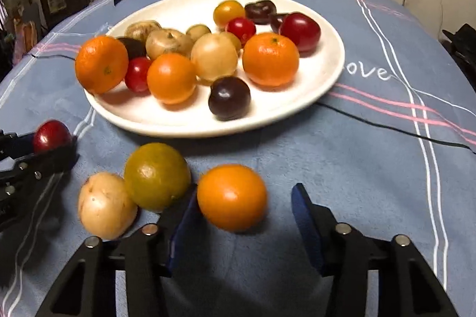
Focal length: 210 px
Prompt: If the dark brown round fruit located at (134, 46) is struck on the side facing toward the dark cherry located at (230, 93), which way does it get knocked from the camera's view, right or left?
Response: left

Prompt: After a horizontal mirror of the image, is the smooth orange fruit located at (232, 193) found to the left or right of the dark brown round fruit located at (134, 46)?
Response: left

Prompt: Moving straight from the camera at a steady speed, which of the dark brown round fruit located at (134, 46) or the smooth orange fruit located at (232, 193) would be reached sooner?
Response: the smooth orange fruit

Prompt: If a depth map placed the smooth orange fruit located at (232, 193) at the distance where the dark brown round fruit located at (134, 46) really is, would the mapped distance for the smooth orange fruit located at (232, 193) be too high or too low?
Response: too high

